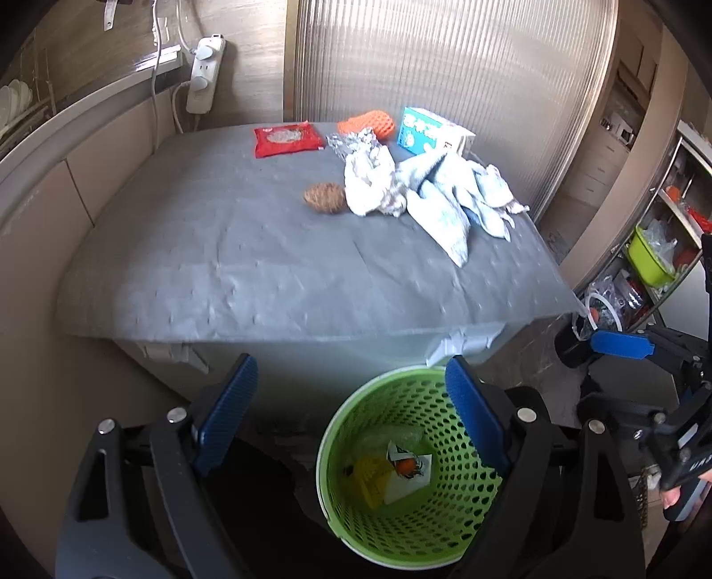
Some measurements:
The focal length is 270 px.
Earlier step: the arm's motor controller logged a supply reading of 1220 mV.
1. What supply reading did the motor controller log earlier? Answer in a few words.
1220 mV
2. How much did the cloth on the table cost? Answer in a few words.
Can't tell from the photo.
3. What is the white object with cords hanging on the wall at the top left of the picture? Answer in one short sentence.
It is a power strip.
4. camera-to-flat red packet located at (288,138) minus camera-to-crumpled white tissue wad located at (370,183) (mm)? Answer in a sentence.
Relative to the crumpled white tissue wad located at (370,183), the flat red packet located at (288,138) is further back by 114 mm.
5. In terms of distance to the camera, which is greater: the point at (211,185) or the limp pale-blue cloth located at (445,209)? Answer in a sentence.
Checking the point at (211,185) against the limp pale-blue cloth located at (445,209), the farther from the camera turns out to be the point at (211,185).
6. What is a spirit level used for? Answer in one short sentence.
It is used to check whether a surface is level or upright.
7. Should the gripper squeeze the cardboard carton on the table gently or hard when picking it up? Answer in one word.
Gently
